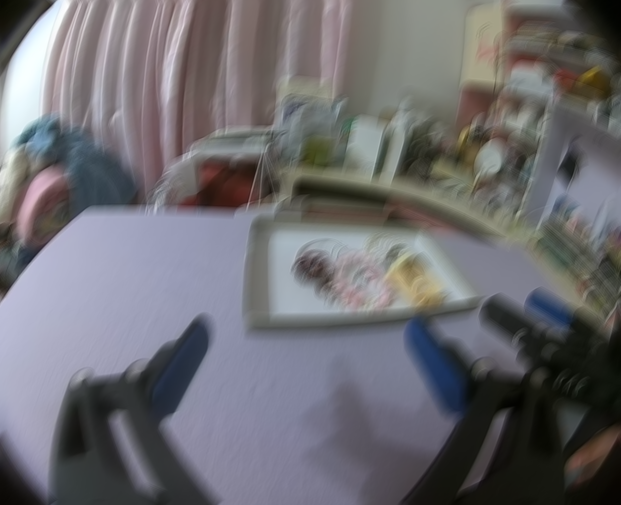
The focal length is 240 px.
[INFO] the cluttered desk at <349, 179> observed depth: 70 centimetres.
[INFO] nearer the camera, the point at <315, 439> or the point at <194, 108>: The point at <315, 439>.
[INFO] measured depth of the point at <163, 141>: 81 centimetres.
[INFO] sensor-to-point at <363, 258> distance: 31 centimetres.
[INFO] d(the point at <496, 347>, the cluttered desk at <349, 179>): 61 centimetres.
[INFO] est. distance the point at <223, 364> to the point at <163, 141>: 102 centimetres.
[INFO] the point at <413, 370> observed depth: 20 centimetres.
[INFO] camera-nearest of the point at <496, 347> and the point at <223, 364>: The point at <223, 364>.
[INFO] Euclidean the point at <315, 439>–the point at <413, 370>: 12 centimetres.
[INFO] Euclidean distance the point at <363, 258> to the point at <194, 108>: 92 centimetres.
